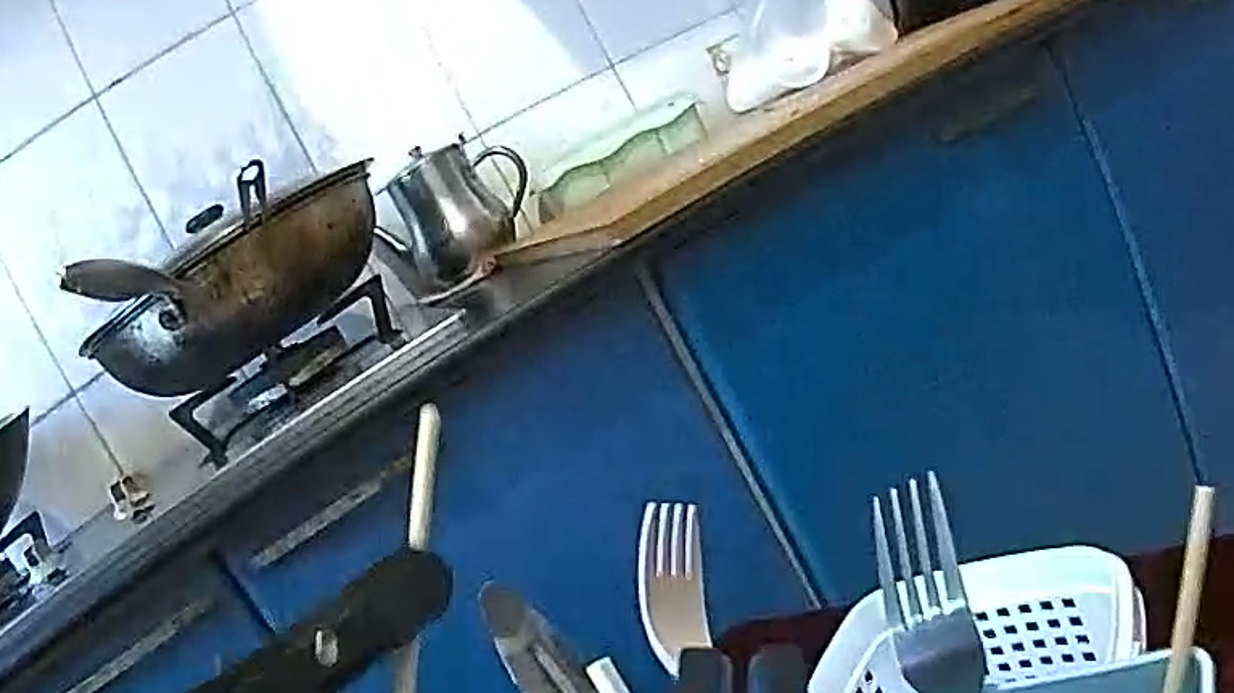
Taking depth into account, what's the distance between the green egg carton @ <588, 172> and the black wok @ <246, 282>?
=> 0.481 meters
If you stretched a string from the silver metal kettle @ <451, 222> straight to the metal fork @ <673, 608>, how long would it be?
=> 0.849 meters
